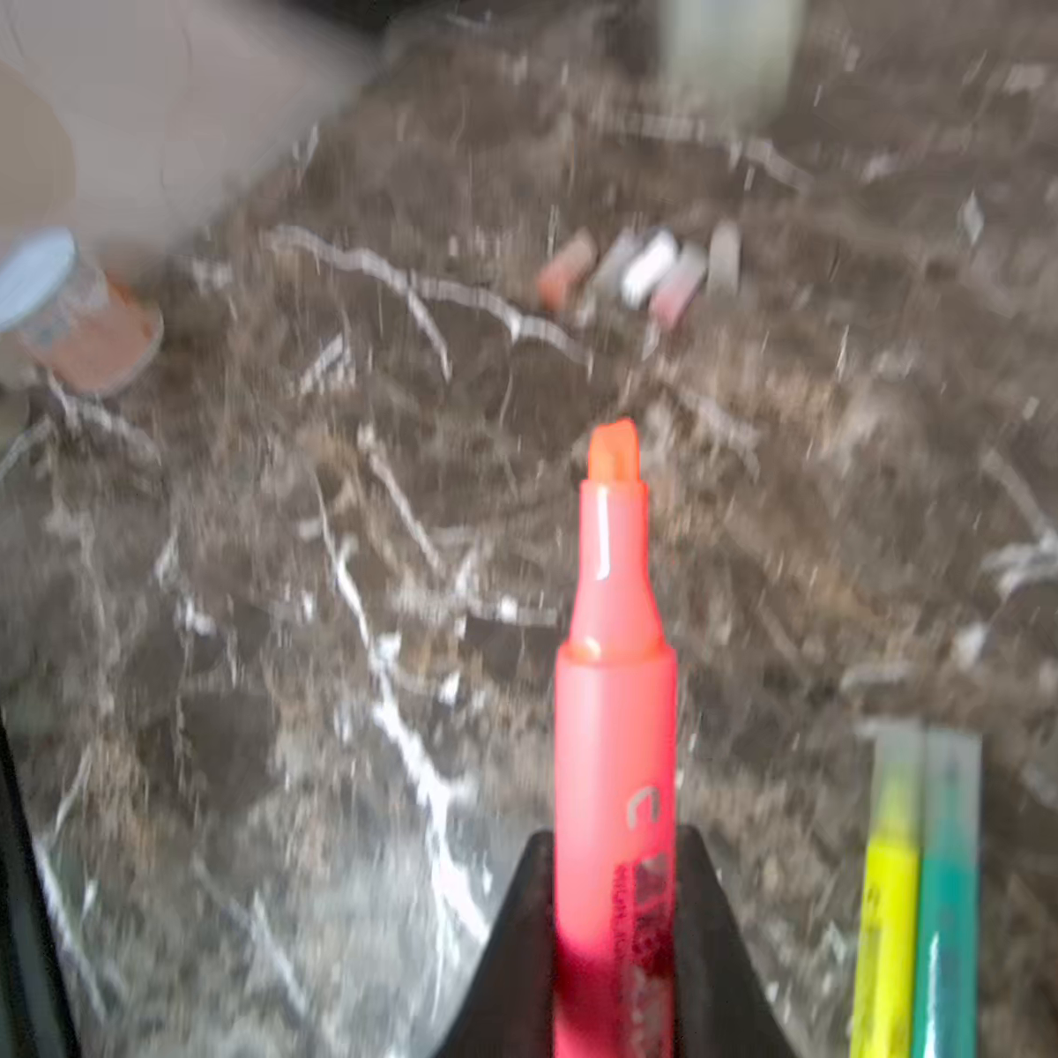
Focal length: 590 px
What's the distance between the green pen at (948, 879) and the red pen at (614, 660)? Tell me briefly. The distance from the green pen at (948, 879) to the red pen at (614, 660) is 16.7 centimetres.
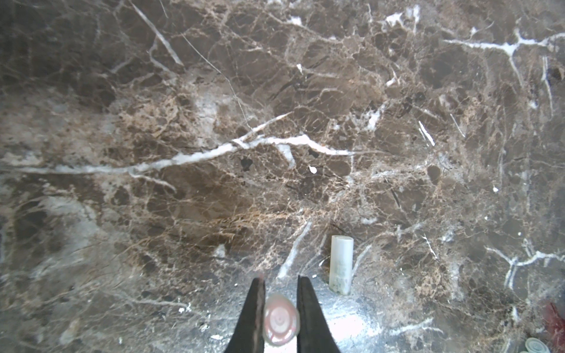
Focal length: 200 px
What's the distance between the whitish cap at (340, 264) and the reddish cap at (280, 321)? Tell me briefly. The distance from the whitish cap at (340, 264) to the reddish cap at (280, 321) is 8.6 centimetres.
